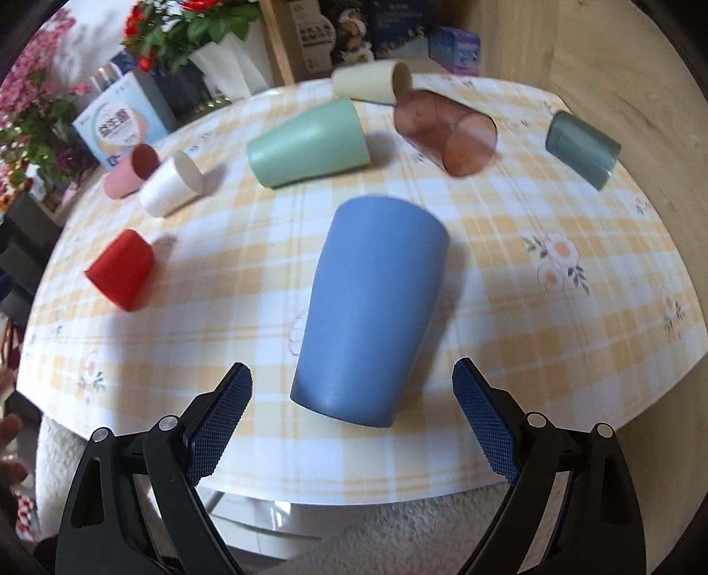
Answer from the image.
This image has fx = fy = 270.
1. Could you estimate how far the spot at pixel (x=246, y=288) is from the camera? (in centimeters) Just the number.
20.1
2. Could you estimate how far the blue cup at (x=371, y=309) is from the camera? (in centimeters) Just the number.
11.8
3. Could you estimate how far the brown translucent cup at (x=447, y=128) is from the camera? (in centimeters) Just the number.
18.2
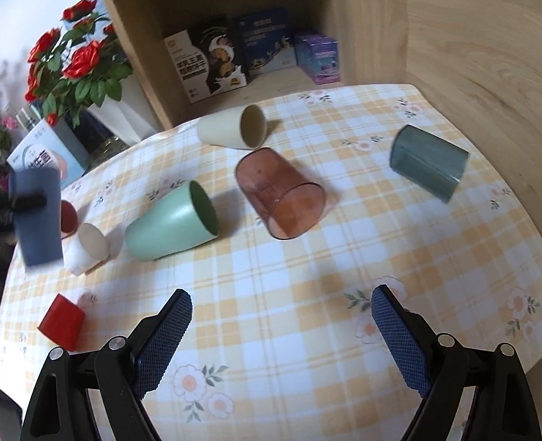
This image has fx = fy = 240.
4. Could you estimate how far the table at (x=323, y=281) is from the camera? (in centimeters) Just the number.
22.9
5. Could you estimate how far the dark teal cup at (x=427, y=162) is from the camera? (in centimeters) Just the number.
23.2
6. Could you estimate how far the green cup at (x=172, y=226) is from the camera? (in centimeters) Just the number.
24.1
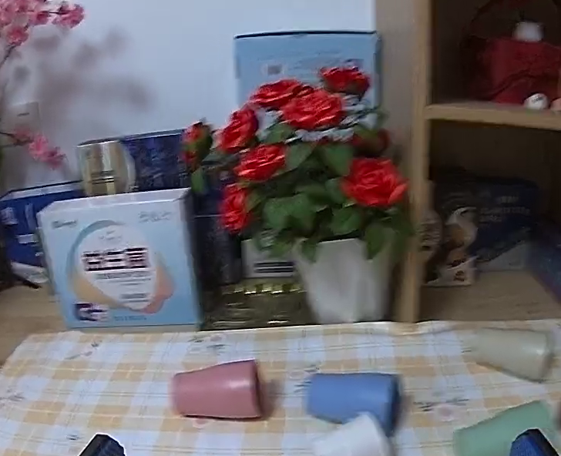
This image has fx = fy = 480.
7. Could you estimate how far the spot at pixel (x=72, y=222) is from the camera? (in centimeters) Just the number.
77.3
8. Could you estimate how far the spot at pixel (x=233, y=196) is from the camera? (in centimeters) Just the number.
68.1
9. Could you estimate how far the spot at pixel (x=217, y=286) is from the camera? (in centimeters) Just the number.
95.9
